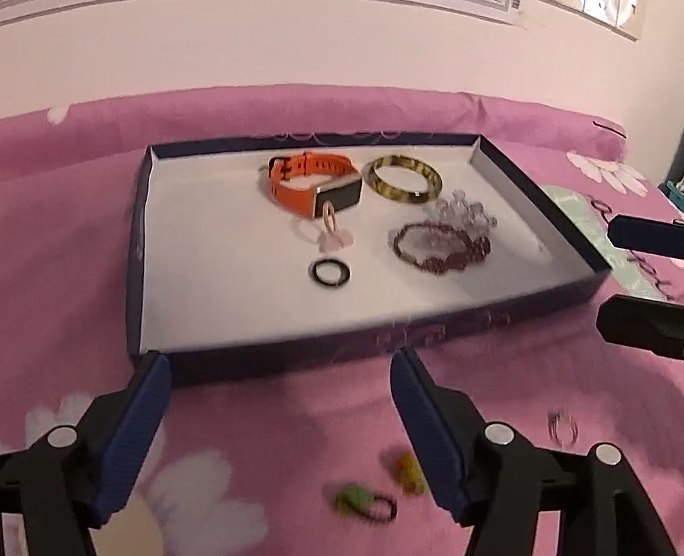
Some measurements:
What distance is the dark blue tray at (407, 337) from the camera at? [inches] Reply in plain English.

The dark blue tray at (407, 337) lies at roughly 8in from the camera.

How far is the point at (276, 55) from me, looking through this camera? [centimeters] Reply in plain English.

The camera sees the point at (276, 55) at a depth of 33cm.

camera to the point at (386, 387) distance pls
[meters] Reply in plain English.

From the lens, the point at (386, 387) is about 0.19m away.

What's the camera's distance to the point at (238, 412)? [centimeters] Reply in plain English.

Relative to the camera, the point at (238, 412) sits at a depth of 17cm.

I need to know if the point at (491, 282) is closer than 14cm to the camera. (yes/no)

No

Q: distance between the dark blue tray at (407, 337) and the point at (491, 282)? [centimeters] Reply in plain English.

Between the dark blue tray at (407, 337) and the point at (491, 282), the distance is 9cm.

